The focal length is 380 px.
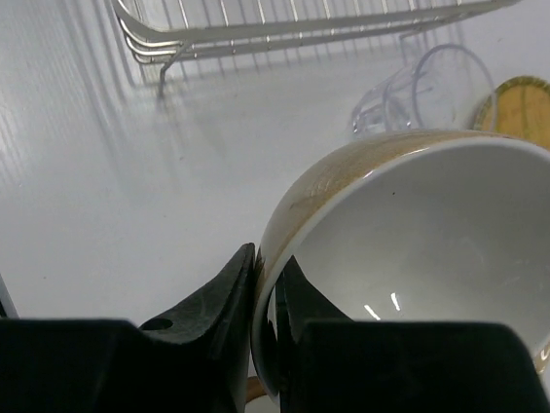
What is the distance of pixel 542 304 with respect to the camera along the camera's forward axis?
0.14 meters

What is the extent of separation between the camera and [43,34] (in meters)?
0.26

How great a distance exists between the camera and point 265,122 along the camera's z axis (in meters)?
0.32

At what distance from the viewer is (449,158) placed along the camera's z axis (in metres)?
0.13

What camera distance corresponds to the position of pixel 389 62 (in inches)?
14.47

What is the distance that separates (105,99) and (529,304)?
0.28 meters

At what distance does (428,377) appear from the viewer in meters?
0.03

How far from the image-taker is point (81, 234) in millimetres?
267

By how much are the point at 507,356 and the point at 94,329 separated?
3.6 centimetres

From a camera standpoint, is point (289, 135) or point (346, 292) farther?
point (289, 135)

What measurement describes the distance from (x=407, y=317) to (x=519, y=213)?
66 millimetres

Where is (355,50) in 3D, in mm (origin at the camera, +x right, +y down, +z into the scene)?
(75, -145, 353)

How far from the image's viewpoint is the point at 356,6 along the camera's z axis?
0.35m

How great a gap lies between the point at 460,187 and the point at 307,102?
216 millimetres

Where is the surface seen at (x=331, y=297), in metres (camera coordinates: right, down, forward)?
(0.025, 0.040, 0.166)

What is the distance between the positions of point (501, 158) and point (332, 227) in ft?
0.21

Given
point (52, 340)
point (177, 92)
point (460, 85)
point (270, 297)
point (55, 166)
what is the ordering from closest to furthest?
point (52, 340)
point (270, 297)
point (55, 166)
point (177, 92)
point (460, 85)

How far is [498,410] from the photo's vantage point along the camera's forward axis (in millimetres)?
29

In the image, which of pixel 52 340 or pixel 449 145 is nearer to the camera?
pixel 52 340

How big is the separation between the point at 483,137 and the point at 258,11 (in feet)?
0.89

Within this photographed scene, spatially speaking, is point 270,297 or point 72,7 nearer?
point 270,297

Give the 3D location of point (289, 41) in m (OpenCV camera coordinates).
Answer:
(0.013, -0.142, 0.328)

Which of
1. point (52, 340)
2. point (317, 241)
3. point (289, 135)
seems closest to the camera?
point (52, 340)
